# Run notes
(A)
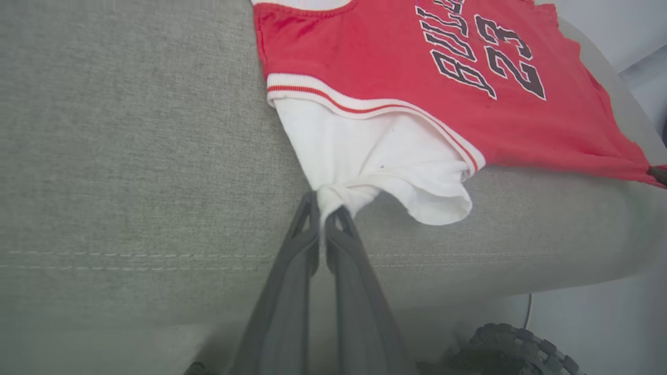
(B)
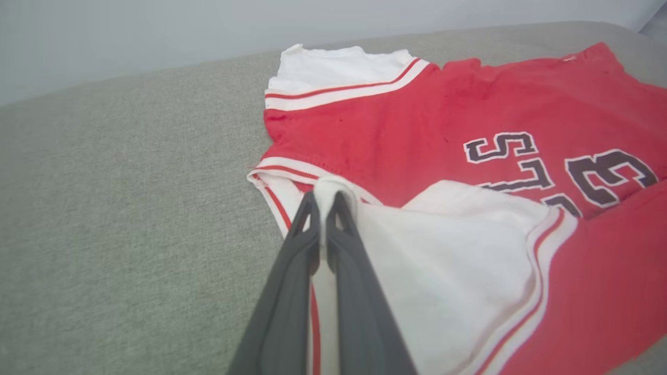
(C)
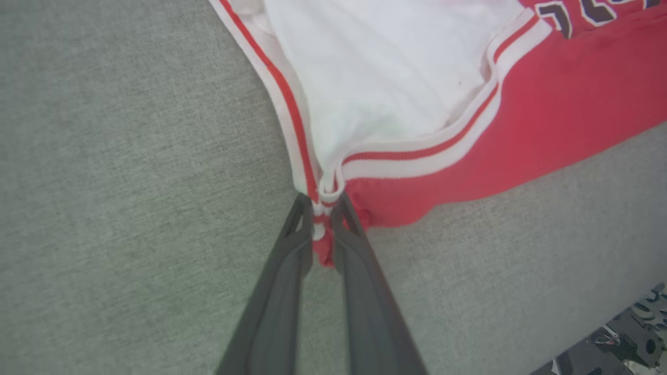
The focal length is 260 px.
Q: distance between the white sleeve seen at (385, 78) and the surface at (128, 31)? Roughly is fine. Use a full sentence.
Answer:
The estimated distance from the surface at (128, 31) to the white sleeve seen at (385, 78) is 13 centimetres.
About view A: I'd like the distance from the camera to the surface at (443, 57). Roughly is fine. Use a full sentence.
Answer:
The range from the camera to the surface at (443, 57) is 22 centimetres.
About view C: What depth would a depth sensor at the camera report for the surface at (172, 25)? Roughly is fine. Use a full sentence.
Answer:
The photo places the surface at (172, 25) at a depth of 12 centimetres.
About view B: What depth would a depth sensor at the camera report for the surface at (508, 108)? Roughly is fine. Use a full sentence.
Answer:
The surface at (508, 108) sits 24 centimetres from the camera.
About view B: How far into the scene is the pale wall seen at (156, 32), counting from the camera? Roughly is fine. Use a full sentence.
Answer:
From where the picture was taken, the pale wall seen at (156, 32) is about 38 centimetres away.
